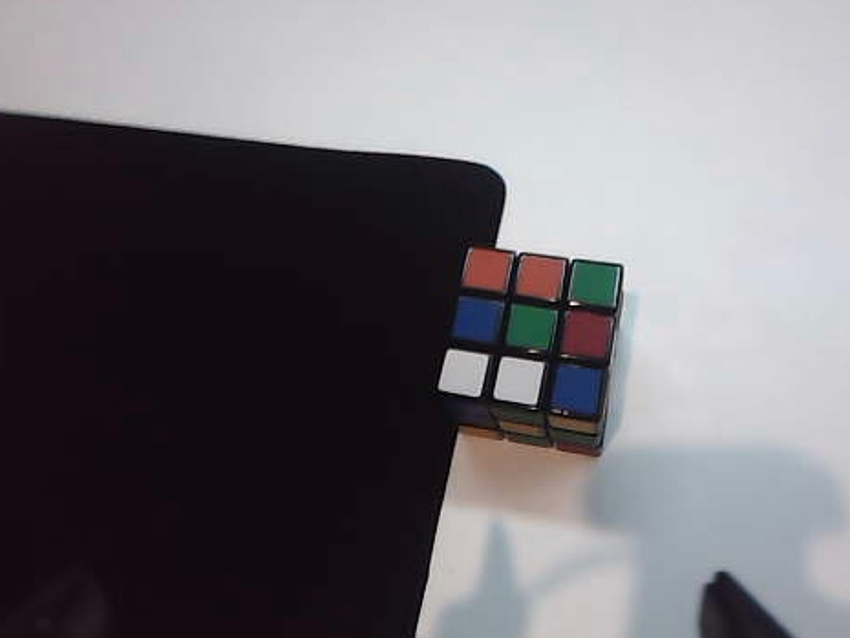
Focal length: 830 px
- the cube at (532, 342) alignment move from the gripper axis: 2.2 centimetres to the right, then 8.4 centimetres down
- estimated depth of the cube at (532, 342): 28.2 centimetres
